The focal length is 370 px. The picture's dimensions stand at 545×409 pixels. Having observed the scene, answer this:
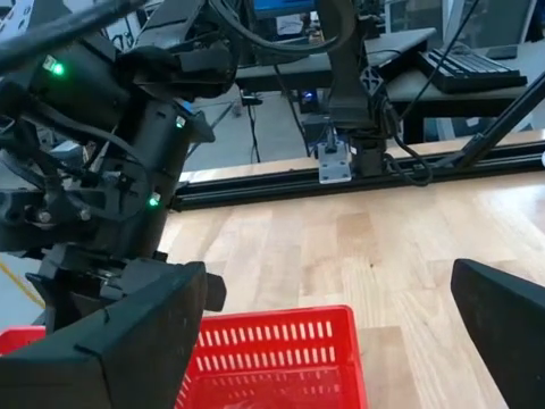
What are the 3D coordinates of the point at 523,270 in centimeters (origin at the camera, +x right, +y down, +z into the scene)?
(25.3, 6.7, 35.3)

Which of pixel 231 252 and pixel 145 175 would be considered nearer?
pixel 145 175

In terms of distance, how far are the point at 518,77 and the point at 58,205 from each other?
78.9 centimetres

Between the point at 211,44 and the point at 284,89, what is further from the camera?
the point at 284,89

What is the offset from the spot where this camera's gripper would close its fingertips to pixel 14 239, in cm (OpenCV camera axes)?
(-14.7, -0.3, 8.3)

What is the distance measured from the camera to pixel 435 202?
499 mm

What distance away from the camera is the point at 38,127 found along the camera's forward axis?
0.700 feet

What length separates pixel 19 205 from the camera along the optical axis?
19.3 cm

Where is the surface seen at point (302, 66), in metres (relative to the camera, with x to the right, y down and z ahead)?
(0.079, -0.357, 0.950)

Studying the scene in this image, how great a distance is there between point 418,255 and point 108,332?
0.393 meters

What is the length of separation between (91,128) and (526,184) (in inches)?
21.26

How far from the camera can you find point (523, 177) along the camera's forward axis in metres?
0.513

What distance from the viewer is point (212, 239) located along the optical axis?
522 millimetres

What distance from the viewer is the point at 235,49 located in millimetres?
280

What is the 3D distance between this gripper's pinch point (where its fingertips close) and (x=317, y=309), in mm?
184

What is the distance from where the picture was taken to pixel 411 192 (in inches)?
21.03

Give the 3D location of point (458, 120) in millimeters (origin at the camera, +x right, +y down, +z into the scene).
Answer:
(409, -184, 785)

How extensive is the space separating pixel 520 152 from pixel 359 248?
1.116 ft

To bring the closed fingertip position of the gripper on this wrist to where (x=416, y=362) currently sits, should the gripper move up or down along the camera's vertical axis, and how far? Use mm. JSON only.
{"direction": "down", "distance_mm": 107}

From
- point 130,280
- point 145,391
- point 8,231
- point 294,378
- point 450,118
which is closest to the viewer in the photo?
point 145,391

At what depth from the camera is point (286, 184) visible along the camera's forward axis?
605 mm

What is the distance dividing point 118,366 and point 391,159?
56.1 cm

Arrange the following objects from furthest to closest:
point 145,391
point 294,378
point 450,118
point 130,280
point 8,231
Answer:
1. point 450,118
2. point 294,378
3. point 130,280
4. point 8,231
5. point 145,391

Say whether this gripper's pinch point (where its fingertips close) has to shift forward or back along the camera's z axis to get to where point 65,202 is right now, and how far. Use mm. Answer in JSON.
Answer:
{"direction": "forward", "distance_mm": 99}

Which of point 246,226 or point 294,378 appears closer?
point 294,378

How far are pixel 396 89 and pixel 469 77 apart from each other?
174 mm

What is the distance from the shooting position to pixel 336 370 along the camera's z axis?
291 mm
